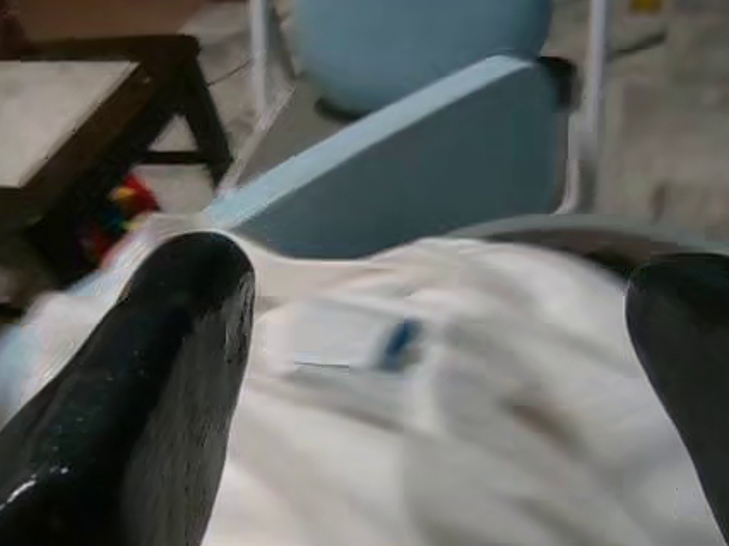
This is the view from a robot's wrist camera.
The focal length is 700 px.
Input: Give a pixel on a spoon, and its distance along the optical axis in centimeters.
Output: Not in the image.
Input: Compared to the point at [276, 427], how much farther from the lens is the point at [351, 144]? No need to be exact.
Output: 22 cm.
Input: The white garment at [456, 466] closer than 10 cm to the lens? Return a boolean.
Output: False
